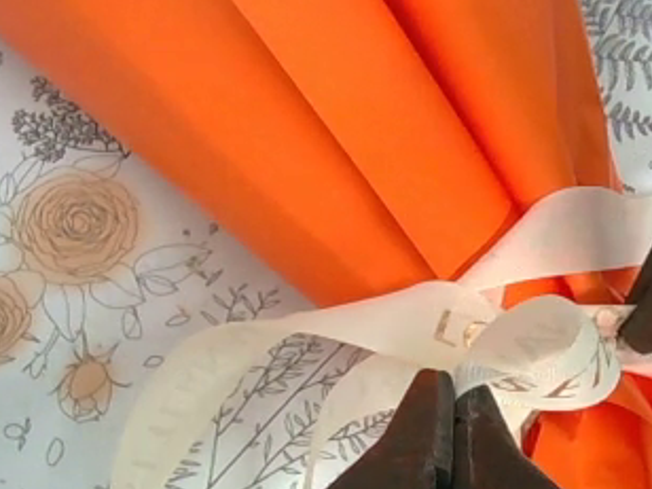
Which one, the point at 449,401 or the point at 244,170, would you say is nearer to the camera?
the point at 449,401

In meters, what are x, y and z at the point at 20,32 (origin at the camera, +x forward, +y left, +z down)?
(0.266, 0.090, -0.063)

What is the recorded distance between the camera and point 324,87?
211mm

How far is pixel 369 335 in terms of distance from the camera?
0.21 m

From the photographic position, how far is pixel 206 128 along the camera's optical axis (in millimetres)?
234

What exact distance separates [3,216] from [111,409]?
2.96 inches

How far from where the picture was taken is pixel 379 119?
220 mm

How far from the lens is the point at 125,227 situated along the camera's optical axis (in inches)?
11.61

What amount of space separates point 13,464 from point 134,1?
14.3 cm

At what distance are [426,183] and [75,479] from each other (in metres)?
0.14

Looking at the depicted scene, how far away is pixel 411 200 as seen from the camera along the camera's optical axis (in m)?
0.22

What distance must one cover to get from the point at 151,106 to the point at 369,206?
0.222ft

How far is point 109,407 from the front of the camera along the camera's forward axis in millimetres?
273

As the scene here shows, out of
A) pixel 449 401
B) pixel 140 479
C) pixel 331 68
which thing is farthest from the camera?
pixel 140 479

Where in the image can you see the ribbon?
(509, 348)

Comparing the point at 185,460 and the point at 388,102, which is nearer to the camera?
the point at 388,102

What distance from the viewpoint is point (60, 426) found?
0.27m

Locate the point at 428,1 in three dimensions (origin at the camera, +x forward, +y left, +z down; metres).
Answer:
(0.237, -0.030, -0.069)
